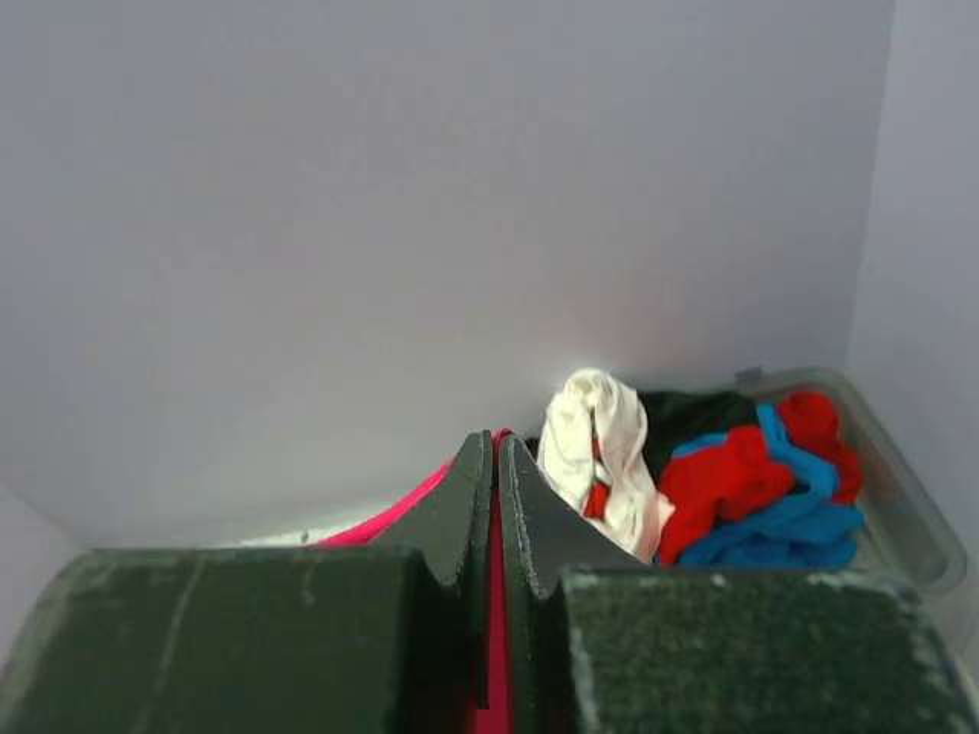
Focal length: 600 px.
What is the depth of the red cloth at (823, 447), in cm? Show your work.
True span: about 14.8 cm
Edge pixels: (796, 392), (851, 503)
Apparent span = sqrt((851 - 796)^2 + (503 - 392)^2) = 124 px
Depth = focal length * true span / apparent span = 600 * 14.8 / 124 = 71.6 cm
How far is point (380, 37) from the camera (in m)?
0.511
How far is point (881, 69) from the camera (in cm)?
53.7
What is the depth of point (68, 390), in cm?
76.9
